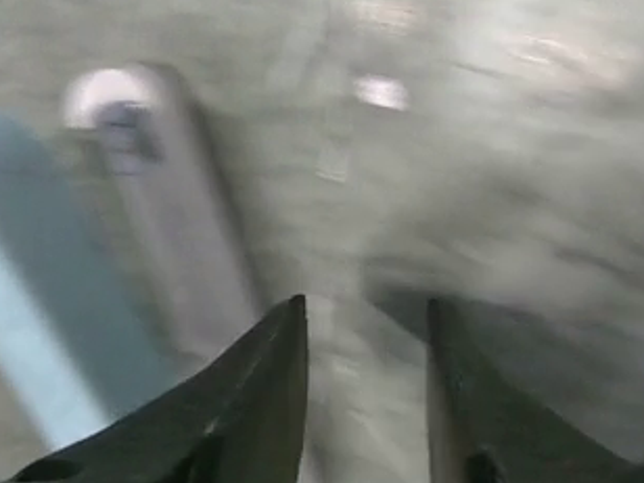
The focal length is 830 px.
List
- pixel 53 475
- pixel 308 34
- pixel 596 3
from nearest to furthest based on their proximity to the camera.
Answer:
pixel 53 475, pixel 596 3, pixel 308 34

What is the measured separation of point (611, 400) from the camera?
133mm

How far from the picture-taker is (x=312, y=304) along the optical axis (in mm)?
171

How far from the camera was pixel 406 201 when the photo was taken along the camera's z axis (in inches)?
5.70

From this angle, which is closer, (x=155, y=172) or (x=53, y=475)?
(x=53, y=475)

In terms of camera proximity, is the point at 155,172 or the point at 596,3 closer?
the point at 596,3

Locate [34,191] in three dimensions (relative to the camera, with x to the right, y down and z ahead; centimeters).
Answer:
(-4.9, -0.9, 14.5)

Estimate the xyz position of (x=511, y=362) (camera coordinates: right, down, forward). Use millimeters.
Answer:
(33, 21, 144)

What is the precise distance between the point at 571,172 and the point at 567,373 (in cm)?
3.6

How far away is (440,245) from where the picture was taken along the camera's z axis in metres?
0.14

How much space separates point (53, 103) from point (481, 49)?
11.8 cm

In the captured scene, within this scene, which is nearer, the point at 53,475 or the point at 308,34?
the point at 53,475

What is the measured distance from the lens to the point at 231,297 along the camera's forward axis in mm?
186

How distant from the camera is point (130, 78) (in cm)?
18.0

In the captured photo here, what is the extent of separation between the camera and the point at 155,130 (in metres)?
0.18

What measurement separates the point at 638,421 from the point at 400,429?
0.172 feet

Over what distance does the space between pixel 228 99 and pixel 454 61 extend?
0.173 feet

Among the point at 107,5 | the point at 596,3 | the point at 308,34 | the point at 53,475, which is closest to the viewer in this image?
the point at 53,475

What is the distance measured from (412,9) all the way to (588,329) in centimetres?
5.9

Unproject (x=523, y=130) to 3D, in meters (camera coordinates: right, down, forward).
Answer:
(0.031, -0.017, 0.125)

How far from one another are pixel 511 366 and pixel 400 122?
0.05 metres

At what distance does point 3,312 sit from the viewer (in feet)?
0.49

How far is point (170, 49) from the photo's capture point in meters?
0.17
